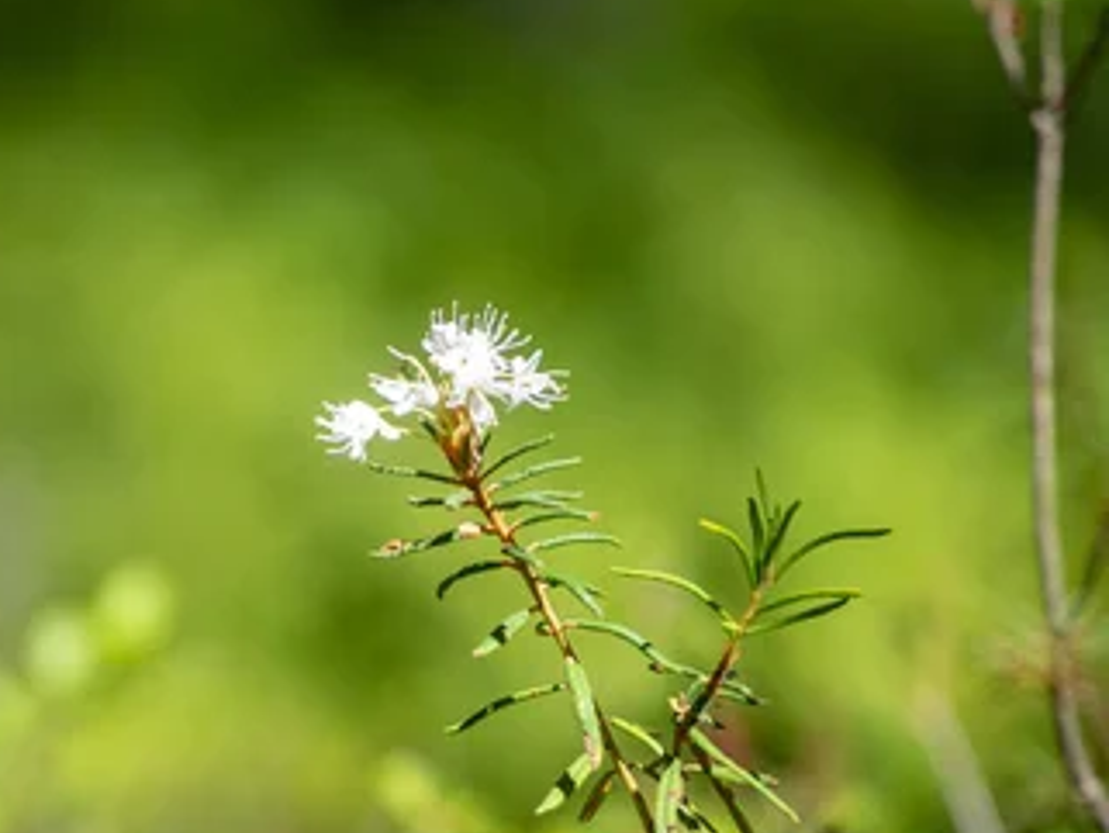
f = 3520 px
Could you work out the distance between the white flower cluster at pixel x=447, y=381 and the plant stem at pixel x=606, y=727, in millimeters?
67 millimeters
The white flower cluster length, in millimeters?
41 millimeters
